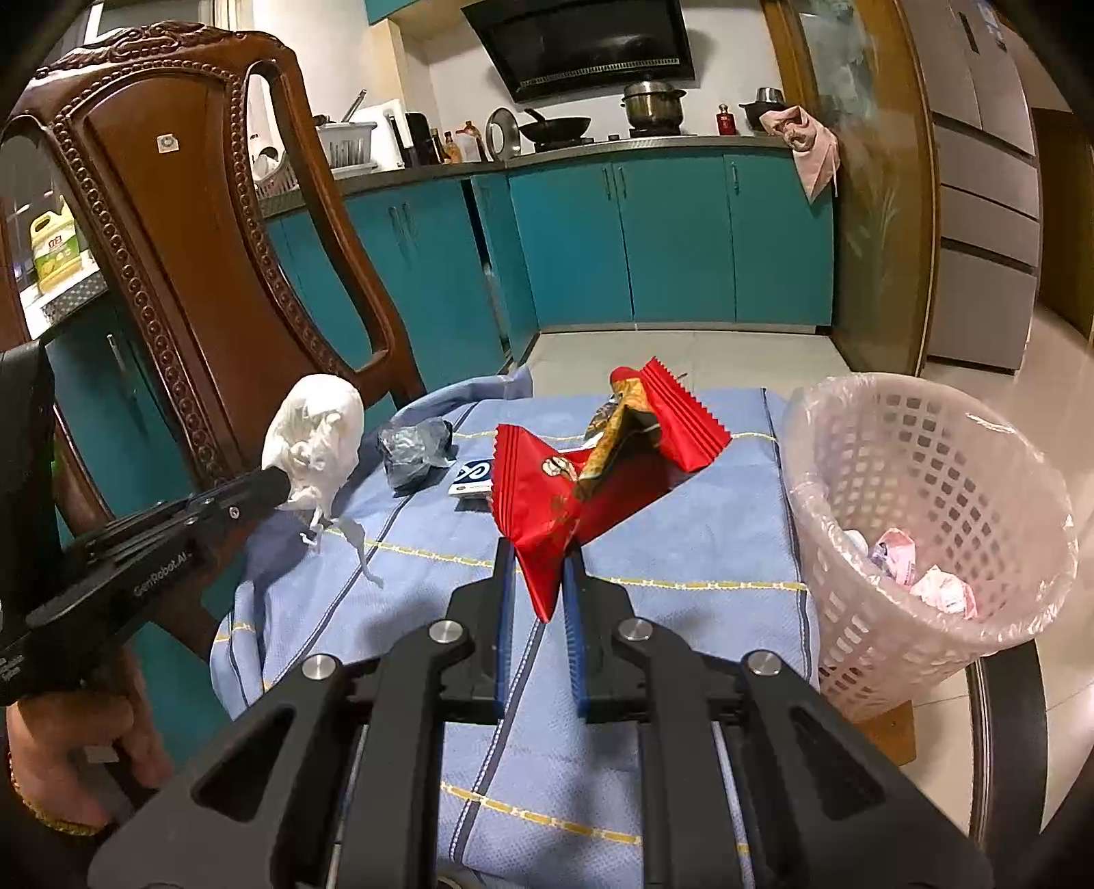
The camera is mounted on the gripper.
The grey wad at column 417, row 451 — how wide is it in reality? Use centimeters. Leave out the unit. 5.4
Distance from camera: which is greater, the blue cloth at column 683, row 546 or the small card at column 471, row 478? small card
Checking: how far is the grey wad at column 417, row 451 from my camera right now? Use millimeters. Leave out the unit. 376
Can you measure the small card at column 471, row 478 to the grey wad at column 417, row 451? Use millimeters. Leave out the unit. 67
